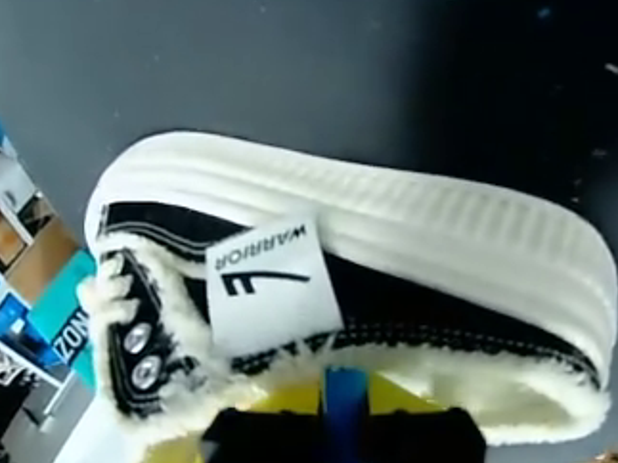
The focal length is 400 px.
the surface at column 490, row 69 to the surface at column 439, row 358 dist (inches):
2.7
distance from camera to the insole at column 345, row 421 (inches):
3.3
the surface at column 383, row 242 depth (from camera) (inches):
4.1
